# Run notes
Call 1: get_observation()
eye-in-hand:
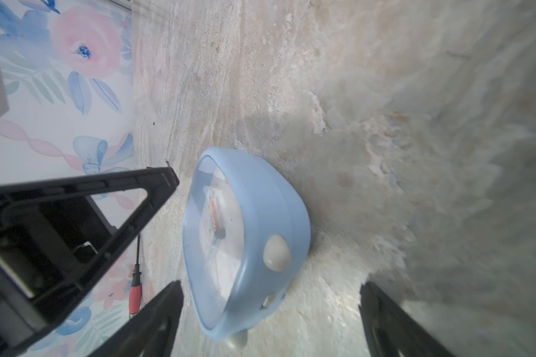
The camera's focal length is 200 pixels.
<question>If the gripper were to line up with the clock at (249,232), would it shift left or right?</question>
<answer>left</answer>
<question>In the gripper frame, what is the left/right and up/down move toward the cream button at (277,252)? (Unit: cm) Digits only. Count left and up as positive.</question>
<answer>-0.1, +2.2</answer>
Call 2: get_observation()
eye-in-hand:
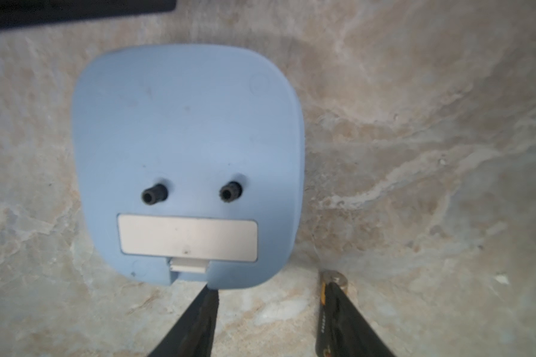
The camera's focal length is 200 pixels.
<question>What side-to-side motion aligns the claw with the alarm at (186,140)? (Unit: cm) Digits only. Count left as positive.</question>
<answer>+3.4</answer>
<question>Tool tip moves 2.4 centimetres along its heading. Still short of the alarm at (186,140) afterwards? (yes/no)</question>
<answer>No</answer>
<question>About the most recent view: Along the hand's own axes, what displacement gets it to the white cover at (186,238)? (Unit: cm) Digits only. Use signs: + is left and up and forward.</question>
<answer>+3.7, +3.0, +0.2</answer>
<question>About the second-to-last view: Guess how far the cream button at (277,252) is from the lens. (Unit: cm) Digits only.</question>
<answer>8.8</answer>
